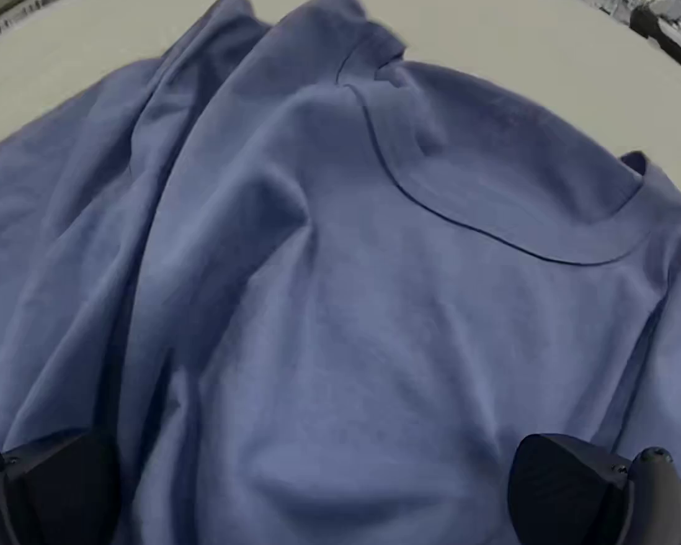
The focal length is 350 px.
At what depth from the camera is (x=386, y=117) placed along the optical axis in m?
0.167

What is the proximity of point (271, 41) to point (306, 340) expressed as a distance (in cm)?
14.8

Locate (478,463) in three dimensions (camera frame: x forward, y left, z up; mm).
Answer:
(128, -59, -80)

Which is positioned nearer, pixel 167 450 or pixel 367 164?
pixel 167 450

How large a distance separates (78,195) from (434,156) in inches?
7.52

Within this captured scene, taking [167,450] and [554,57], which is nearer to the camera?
[167,450]

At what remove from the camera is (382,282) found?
15.2 cm

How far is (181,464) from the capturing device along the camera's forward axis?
110 mm

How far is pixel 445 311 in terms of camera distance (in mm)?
146

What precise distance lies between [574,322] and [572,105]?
12.8cm

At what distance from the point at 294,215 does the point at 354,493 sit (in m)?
0.116

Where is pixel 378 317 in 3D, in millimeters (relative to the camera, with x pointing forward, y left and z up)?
(146, -16, -19)

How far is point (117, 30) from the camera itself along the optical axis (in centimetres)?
18.5

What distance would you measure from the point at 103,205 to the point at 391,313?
0.147 metres

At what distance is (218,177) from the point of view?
142 millimetres

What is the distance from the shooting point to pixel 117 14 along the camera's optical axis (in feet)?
0.673

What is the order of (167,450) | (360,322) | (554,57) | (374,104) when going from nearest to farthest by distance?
(167,450), (360,322), (374,104), (554,57)

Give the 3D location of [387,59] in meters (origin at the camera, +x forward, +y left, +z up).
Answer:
(0.178, -0.028, 0.122)

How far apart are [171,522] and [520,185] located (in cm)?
22.8

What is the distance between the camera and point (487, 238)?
16.3 centimetres

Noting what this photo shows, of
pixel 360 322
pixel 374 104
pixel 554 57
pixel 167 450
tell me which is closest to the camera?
pixel 167 450

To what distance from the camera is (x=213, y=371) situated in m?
0.130

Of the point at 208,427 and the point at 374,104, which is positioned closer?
the point at 208,427
